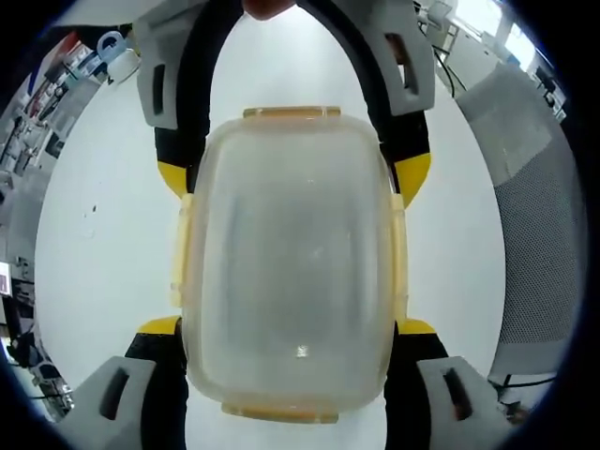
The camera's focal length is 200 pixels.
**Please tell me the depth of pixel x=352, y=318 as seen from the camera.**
12 cm.

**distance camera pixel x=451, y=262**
15 cm.

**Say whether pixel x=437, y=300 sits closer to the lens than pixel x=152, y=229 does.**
Yes.

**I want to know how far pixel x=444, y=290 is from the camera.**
14 cm.

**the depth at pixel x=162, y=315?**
15 cm.

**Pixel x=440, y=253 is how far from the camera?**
15 cm.

